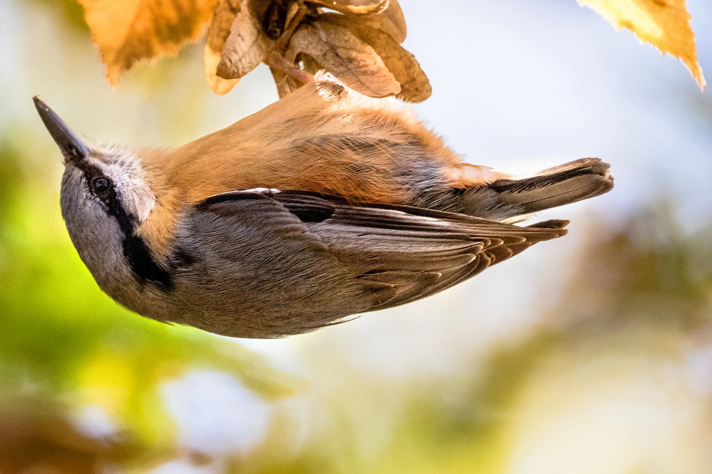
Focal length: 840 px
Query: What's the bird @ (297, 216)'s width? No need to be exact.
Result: About 6 cm
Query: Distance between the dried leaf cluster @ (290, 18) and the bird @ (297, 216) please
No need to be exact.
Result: About 5 cm
